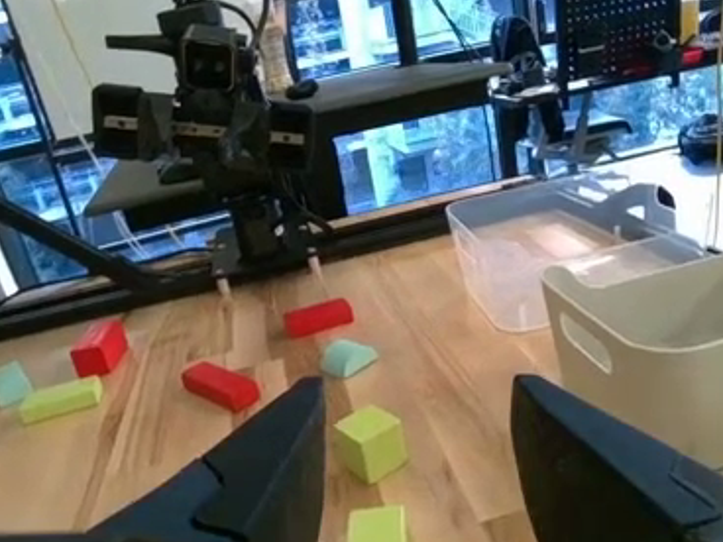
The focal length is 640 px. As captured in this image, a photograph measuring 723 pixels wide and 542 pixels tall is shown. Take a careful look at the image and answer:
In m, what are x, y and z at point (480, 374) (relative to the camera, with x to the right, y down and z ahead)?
(0.088, 0.076, 0.468)

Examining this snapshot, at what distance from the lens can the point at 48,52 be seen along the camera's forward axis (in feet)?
9.911

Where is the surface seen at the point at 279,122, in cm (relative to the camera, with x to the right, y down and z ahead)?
(-7.4, -13.4, 58.4)

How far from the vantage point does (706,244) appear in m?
0.524

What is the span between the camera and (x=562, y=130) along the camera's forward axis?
3.152 m

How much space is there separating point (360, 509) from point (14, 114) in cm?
359.2

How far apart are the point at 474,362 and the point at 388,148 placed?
2.974 m

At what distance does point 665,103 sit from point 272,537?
3874 mm

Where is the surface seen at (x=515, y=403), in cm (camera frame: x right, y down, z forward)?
(2.5, 2.1, 10.1)

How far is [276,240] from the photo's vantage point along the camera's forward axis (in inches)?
29.88

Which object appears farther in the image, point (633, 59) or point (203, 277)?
point (633, 59)

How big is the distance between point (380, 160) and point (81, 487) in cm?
306.7

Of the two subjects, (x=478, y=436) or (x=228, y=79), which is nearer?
(x=478, y=436)

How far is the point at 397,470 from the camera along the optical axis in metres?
0.379

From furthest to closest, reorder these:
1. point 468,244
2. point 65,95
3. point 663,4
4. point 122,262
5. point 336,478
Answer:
point 65,95, point 663,4, point 122,262, point 468,244, point 336,478

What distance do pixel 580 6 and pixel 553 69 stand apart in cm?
35.2

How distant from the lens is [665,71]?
2.530 metres

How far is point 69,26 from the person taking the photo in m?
2.976

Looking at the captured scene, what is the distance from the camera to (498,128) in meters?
3.113

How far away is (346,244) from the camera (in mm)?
783

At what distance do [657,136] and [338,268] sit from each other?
3312 mm

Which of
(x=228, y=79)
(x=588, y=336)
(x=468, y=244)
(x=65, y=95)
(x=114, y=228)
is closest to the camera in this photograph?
(x=588, y=336)

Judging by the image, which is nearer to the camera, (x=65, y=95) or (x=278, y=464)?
(x=278, y=464)
